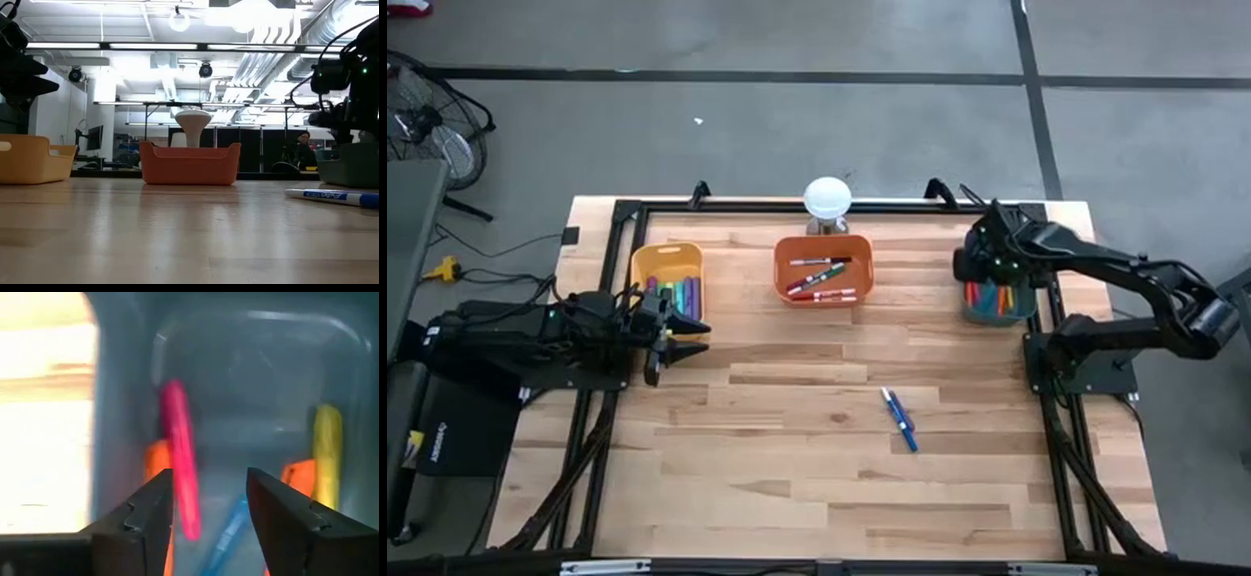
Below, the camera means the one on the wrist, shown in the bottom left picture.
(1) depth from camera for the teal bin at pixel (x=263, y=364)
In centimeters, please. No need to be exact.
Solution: approximately 14 cm
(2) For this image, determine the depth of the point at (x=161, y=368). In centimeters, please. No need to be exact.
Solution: approximately 14 cm
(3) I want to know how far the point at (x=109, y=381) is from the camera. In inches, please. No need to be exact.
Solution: approximately 4 in
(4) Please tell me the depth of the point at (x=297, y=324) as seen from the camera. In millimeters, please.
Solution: approximately 136 mm
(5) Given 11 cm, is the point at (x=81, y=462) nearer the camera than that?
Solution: no
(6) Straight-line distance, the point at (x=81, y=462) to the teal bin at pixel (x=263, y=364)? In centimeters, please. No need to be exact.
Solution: approximately 12 cm
